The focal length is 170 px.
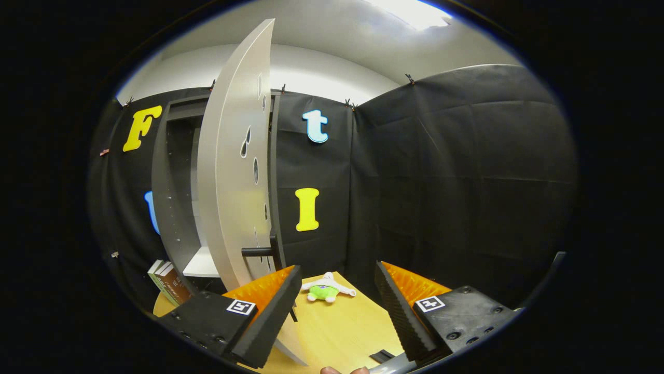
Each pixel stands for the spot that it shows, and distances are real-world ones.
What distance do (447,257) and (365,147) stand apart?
80.8 centimetres

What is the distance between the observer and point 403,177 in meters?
0.778

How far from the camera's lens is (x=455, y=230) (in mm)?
576

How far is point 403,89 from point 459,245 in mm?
905

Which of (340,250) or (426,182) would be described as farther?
(340,250)

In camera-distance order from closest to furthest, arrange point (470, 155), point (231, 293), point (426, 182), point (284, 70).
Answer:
point (231, 293) → point (470, 155) → point (426, 182) → point (284, 70)

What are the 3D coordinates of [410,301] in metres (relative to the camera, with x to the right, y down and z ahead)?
(0.043, 0.072, 0.073)

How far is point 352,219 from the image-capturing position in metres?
1.061

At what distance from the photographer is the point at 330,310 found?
2.067 feet

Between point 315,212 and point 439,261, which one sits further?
point 315,212

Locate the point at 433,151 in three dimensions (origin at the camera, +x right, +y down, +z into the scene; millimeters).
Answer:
(423, -208, 635)

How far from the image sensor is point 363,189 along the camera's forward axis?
100.6 centimetres

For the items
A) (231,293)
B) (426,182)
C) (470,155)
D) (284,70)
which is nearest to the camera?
(231,293)

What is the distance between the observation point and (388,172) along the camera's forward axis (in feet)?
2.789

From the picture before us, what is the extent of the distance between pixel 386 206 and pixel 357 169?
1.059ft

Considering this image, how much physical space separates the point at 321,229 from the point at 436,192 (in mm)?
684

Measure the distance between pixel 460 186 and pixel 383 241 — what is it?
548 mm

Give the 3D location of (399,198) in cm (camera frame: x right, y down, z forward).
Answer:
(31.6, 2.5, 81.2)

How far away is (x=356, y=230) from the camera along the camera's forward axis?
3.477 feet

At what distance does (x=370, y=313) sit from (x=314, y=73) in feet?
6.073

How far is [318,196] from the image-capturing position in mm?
981

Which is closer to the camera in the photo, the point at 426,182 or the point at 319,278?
the point at 426,182

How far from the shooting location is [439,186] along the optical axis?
24.93 inches
